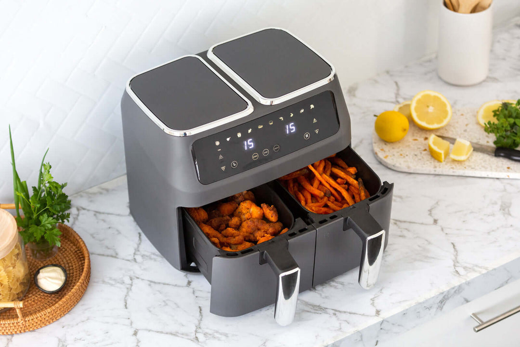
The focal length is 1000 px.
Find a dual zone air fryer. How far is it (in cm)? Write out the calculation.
Location: (219, 165)
Edges: (181, 57), (318, 282)
Size in the image = √((318 − 181)² + (282 − 57)²) = 263 px
Physical size ≈ 42.5 cm
Distance from the camera = focal length × physical size / size in the image = 1000 × 42.5 / 263 = 161.6 cm
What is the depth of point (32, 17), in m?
1.663
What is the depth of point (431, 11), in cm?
216.3
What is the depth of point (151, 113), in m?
1.577
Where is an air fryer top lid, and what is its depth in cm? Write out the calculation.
Location: (272, 64)
Edges: (207, 53), (333, 77)
Size in the image = √((333 − 207)² + (77 − 53)²) = 128 px
Physical size ≈ 21.3 cm
Distance from the camera = focal length × physical size / size in the image = 1000 × 21.3 / 128 = 166.4 cm
